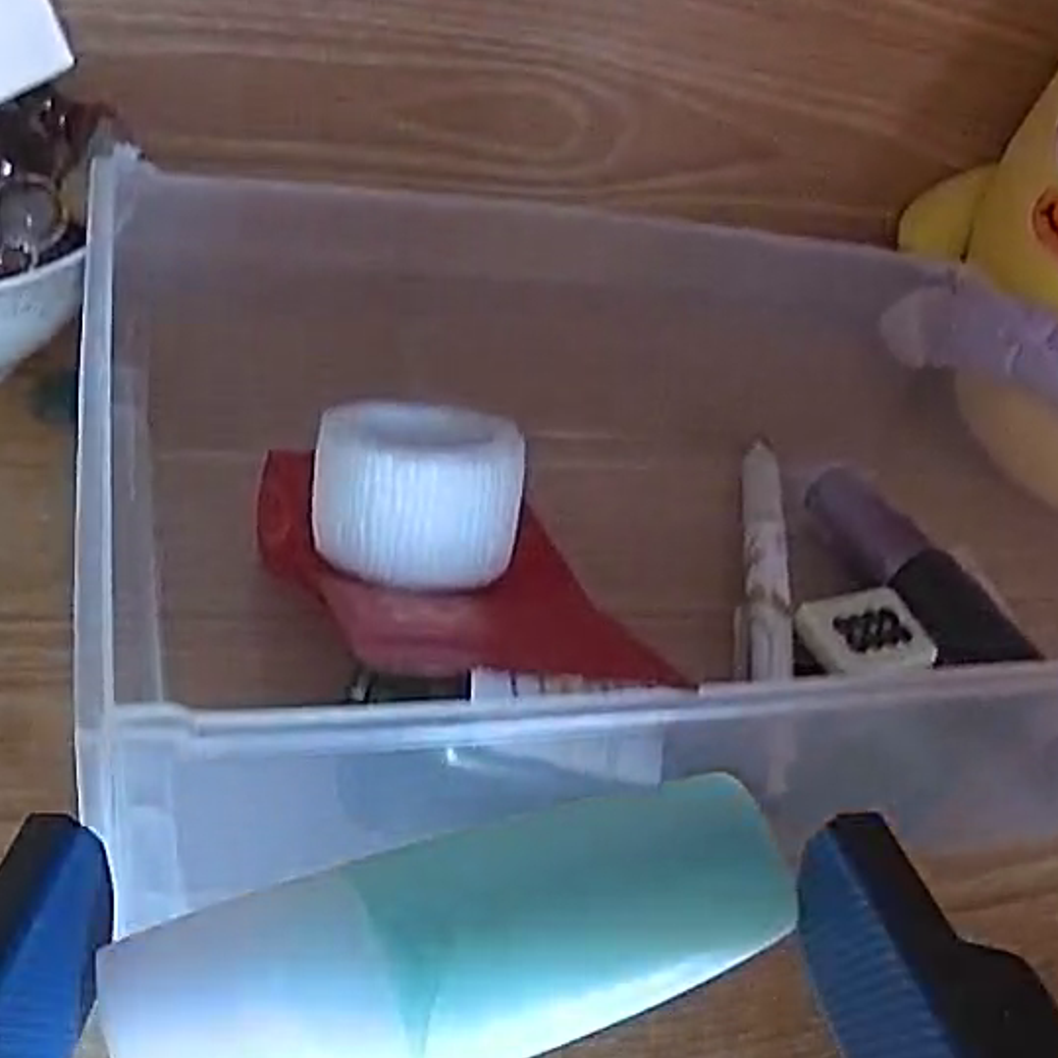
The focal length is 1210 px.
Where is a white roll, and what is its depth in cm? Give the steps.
Pixel: (421, 491)
Endpoints: (312, 490), (520, 503)
Size in the image = sqrt((520 - 312)**2 + (503 - 490)**2) = 208 px
True size ~ 3.7 cm
Distance from the camera = focal length * true size / size in the image = 1210 * 3.7 / 208 = 21.5 cm
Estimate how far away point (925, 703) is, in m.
0.20
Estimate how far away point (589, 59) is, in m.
0.37
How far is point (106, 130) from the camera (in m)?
0.30
